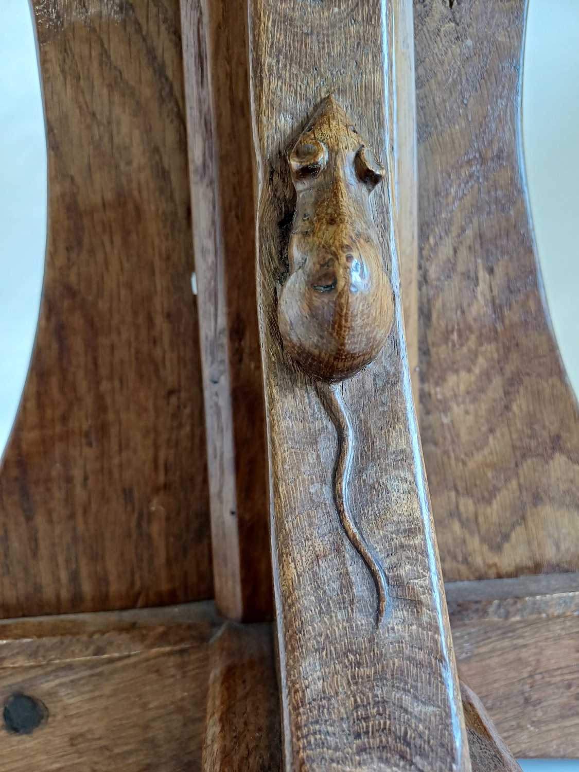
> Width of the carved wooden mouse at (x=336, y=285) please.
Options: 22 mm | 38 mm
22 mm
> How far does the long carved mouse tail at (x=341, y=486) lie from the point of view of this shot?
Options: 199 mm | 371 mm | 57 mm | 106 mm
199 mm
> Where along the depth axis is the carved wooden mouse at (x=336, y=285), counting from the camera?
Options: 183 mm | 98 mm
183 mm
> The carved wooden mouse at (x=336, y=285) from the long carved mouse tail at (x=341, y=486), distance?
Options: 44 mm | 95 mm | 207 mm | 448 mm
44 mm
